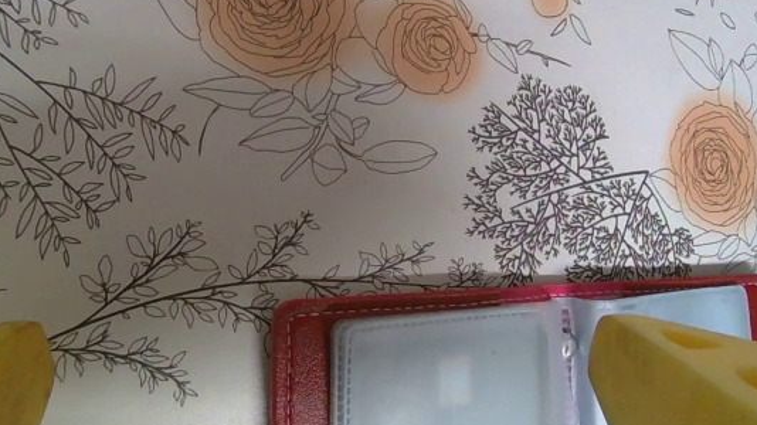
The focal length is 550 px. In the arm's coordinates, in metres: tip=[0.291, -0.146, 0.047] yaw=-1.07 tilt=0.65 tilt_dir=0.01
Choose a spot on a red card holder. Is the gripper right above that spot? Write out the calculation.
Red card holder: pixel (302, 323)
Spot straight below the gripper: (275, 311)
Gap right in the picture ≈ 0.007 m
Gap up in the picture ≈ -0.002 m
Picture right, in the arm's axes = (cos(yaw), sin(yaw)) = (cos(-1.07), sin(-1.07)) = (0.480, -0.877)
Picture up, in the arm's axes = (-sin(yaw), cos(yaw)) = (0.877, 0.480)
Move = gap right × picture right + gap up × picture up = 0.007 × (0.480, -0.877) + (-0.002) × (0.877, 0.480) = (0.002, -0.007) m
New position = tip + move = (0.291, -0.146) + (0.002, -0.007) = (0.293, -0.153) m
Length of the move = √(0.002² + (-0.007)²) = 0.007 m
Lined up (within 0.02 m)? 0.007 < 0.02, so yes
